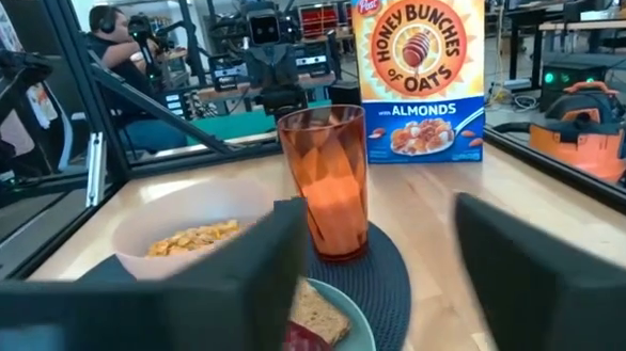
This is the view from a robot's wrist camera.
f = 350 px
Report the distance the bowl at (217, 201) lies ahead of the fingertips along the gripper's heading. ~325 millimeters
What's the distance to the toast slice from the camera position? ~283 millimeters
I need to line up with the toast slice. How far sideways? left: 31 millimeters
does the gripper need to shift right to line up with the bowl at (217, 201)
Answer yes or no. no
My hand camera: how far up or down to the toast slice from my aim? down: 165 millimeters
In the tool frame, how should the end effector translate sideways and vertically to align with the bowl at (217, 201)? left: 177 millimeters; down: 169 millimeters
